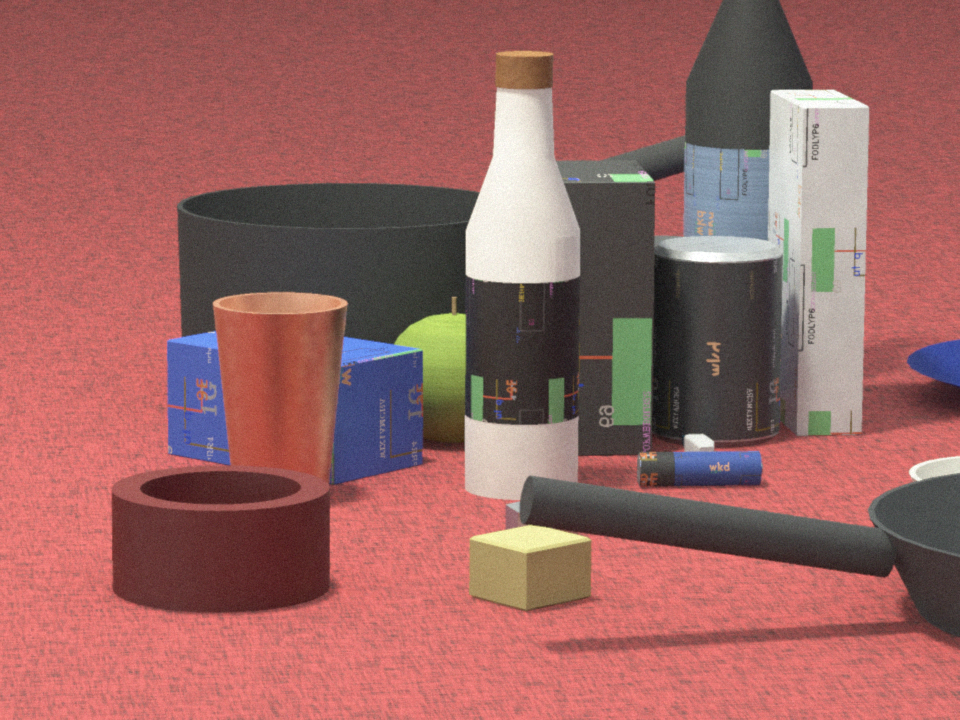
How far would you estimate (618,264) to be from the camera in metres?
2.12

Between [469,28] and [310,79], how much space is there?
2.037 feet

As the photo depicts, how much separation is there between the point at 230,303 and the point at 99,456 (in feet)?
0.52

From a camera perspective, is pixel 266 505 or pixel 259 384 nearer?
pixel 266 505

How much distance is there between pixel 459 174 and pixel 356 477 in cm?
127.6

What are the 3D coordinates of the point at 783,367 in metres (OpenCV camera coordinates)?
(0.175, 0.004, 2.232)

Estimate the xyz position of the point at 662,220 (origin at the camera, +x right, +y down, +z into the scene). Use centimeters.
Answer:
(14.4, -11.0, 306.1)

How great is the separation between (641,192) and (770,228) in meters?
0.16

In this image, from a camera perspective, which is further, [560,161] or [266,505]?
[560,161]

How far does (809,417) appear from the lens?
7.216ft

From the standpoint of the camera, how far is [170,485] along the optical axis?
1.85 m

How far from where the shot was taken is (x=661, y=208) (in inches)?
123.19

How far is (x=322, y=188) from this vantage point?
2.39 meters

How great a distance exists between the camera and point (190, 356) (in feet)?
6.95

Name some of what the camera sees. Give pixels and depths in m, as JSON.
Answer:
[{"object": "bottle", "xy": [522, 297], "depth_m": 2.010}, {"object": "battery", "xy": [699, 468], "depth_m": 2.057}]

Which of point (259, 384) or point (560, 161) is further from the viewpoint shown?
point (560, 161)

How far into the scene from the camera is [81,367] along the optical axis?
2.40 m

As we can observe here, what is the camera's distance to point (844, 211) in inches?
85.87
